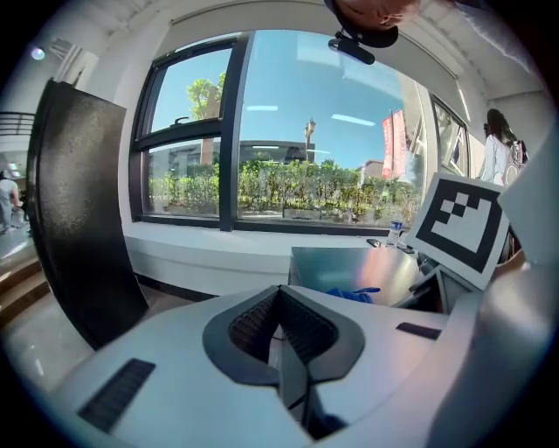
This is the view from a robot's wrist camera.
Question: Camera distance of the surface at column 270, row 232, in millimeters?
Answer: 833 millimeters

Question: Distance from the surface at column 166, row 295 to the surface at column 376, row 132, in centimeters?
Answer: 185.9 centimeters

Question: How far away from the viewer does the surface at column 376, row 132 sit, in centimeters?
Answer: 73.4 centimeters

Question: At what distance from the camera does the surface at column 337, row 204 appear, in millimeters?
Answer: 883 millimeters

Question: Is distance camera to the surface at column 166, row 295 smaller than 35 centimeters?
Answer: nope

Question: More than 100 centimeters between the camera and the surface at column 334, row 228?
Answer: nope

